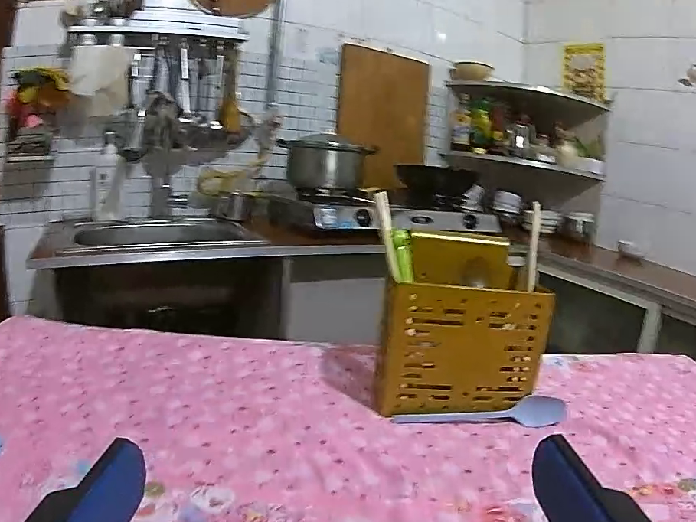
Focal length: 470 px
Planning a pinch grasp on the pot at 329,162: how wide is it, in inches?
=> 9.2 inches.
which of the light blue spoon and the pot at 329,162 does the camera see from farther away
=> The pot.
